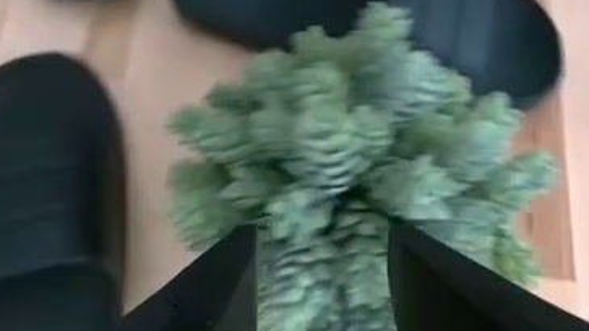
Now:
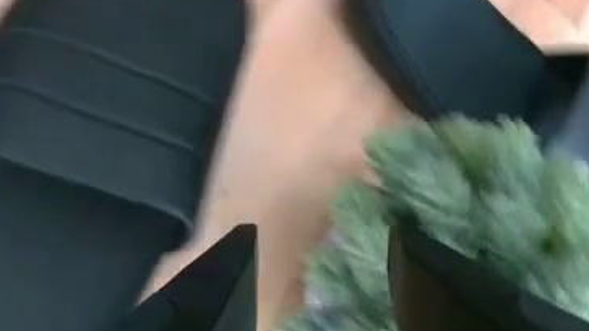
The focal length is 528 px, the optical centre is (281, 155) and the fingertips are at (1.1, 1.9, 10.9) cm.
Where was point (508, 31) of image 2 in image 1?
out of view
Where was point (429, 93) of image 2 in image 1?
[270, 36]
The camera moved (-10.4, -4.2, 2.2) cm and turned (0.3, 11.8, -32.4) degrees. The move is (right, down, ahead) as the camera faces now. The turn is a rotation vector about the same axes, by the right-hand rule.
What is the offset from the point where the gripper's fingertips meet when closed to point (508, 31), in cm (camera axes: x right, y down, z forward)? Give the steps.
In image 1: out of view, so can't triangulate
Depth ≈ 31.1 cm
Right of the camera ≈ 13.5 cm
Down from the camera ≈ -7.4 cm
From the fingertips = (right, down, depth) - fingertips = (13.5, -7.4, 31.1) - (1.1, 1.9, 10.9) = (12.4, -9.3, 20.2) cm
Between the fingers? no
